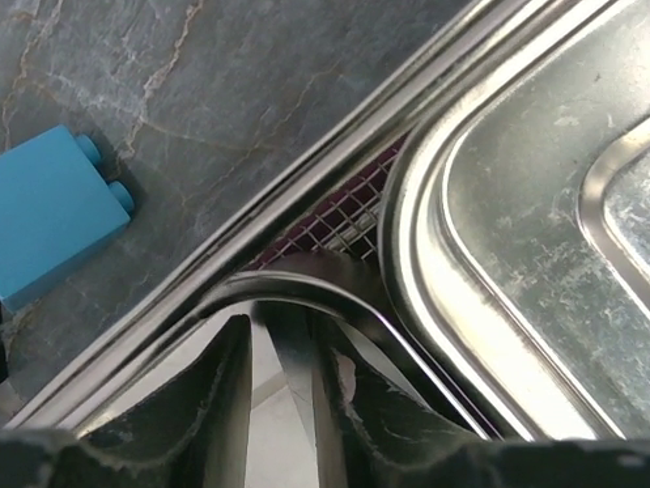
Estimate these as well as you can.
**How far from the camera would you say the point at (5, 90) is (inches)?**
Somewhere near 6.4 inches.

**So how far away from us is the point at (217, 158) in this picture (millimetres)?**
155 millimetres or so.

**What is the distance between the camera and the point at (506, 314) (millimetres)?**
143 millimetres.

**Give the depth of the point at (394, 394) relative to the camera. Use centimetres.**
About 9.2 centimetres from the camera.

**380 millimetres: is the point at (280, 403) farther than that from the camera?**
no

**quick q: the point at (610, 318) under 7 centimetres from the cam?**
no

